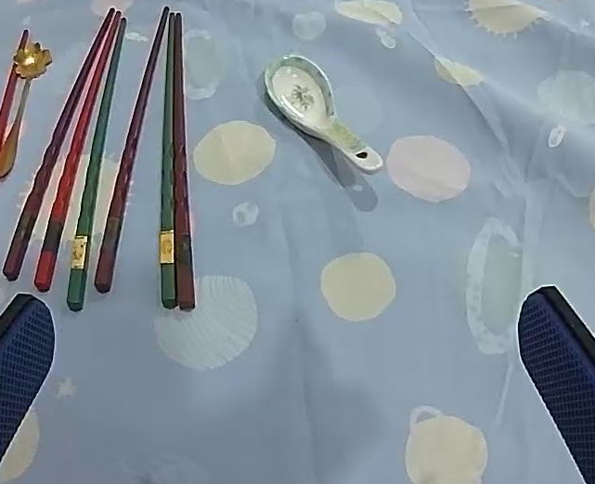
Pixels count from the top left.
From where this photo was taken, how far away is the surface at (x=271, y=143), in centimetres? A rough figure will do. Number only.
32

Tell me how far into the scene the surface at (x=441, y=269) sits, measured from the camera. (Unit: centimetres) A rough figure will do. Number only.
27

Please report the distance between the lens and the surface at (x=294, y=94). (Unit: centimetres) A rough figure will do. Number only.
34

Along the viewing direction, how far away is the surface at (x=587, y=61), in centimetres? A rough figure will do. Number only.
34

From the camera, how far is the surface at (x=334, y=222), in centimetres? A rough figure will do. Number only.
29

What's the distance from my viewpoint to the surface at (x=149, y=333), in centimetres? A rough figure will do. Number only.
26

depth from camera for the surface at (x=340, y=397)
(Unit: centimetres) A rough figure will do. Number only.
24

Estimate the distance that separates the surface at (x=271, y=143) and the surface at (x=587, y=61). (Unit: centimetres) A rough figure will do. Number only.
22

